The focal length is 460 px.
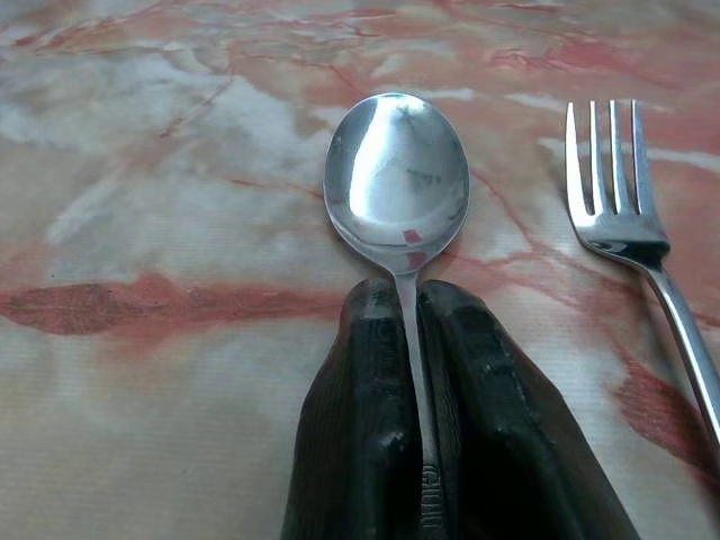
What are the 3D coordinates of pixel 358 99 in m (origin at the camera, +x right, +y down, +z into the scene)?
(-0.001, -0.062, 0.171)

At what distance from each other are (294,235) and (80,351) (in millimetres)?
58

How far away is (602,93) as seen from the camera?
6.53 inches

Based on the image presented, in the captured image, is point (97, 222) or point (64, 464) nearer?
point (64, 464)

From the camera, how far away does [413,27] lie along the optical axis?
0.213 m

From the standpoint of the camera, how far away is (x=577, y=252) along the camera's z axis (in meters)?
0.117

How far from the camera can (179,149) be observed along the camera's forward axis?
0.157 meters

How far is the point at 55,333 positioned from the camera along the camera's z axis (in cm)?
10.9

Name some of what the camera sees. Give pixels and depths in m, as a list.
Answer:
- silver spoon (397, 183): 0.128 m
- silver fork (630, 224): 0.118 m

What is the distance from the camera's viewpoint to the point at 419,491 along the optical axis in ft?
0.207

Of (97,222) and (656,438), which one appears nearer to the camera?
(656,438)

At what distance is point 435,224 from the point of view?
0.407 feet

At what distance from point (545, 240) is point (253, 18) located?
0.627ft

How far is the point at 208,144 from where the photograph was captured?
158 mm

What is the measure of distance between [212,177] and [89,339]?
0.062m

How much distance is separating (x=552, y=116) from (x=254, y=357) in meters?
0.128

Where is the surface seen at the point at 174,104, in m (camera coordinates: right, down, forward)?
(-0.073, -0.062, 0.178)

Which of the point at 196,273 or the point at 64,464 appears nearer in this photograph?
the point at 64,464
